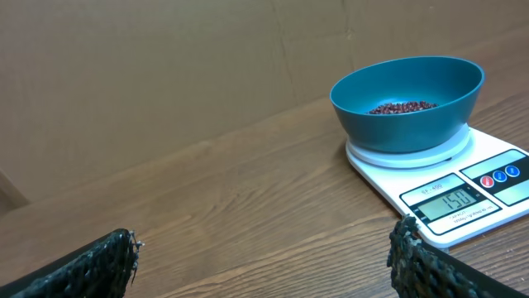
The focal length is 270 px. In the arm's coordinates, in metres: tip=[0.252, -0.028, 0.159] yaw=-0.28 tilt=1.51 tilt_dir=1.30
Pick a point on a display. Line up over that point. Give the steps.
Display: pixel (456, 199)
Spot straight below the gripper: below the image
Error right in the image ≈ 0.156 m
Error up in the image ≈ 0.138 m
Image right, in the arm's axes = (cos(yaw), sin(yaw)) = (cos(-0.28), sin(-0.28)) = (0.961, -0.276)
Image up, in the arm's axes = (-sin(yaw), cos(yaw)) = (0.276, 0.961)
Move = error right × image right + error up × image up = 0.156 × (0.961, -0.276) + 0.138 × (0.276, 0.961) = (0.188, 0.090) m
New position = tip + move = (0.252, -0.028) + (0.188, 0.090) = (0.440, 0.062) m
Distance to move = √(0.188² + 0.090²) = 0.208 m
Lined up already (within 0.02 m)? 0.208 ≥ 0.02, so no
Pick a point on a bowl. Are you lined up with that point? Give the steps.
Bowl: pixel (440, 79)
Spot straight below the gripper: below the image
Error right in the image ≈ 0.220 m
Error up in the image ≈ 0.288 m
Image right, in the arm's axes = (cos(yaw), sin(yaw)) = (cos(-0.28), sin(-0.28)) = (0.961, -0.276)
Image up, in the arm's axes = (-sin(yaw), cos(yaw)) = (0.276, 0.961)
Move = error right × image right + error up × image up = 0.220 × (0.961, -0.276) + 0.288 × (0.276, 0.961) = (0.291, 0.216) m
New position = tip + move = (0.252, -0.028) + (0.291, 0.216) = (0.543, 0.188) m
Distance to move = √(0.291² + 0.216²) = 0.362 m
Lined up (within 0.02 m)? 0.362 ≥ 0.02, so no
